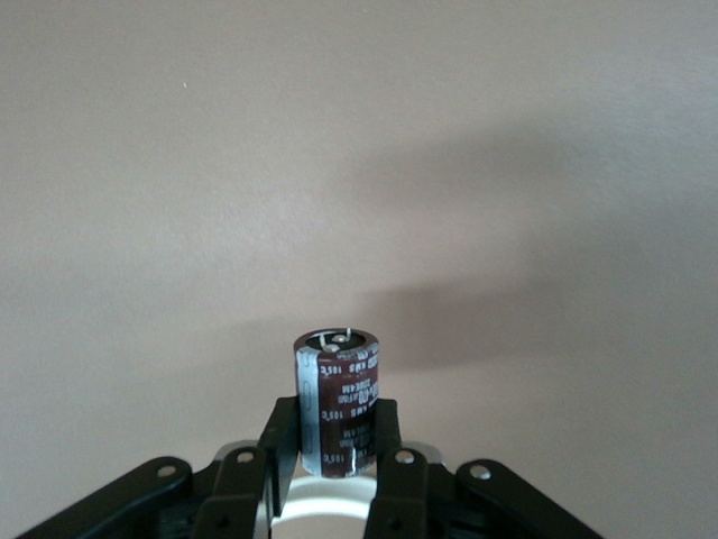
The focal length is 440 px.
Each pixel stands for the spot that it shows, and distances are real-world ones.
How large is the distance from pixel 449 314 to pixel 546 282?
5.3cm

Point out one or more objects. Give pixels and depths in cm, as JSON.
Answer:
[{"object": "dark brown cylindrical electrolytic capacitor", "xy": [338, 400], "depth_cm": 14.1}]

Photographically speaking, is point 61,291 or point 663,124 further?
point 61,291

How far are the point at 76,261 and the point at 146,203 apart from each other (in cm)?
5.5

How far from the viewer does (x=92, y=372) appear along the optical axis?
0.256m

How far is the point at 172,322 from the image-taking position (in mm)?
246

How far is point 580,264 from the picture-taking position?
222 millimetres

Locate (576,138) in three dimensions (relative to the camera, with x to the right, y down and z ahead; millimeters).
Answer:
(105, -67, 213)

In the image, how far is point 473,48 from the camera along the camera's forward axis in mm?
210

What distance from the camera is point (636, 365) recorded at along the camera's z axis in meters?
0.228

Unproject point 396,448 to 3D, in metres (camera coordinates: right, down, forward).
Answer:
(0.010, 0.049, 0.123)

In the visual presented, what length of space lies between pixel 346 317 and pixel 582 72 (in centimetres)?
16.9

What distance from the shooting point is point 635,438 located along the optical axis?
0.766ft

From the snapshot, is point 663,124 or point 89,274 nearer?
point 663,124

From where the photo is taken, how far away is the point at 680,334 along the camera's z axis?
0.732 feet

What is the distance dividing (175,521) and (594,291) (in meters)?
0.210

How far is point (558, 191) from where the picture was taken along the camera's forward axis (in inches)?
8.56

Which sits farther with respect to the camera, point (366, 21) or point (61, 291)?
point (61, 291)
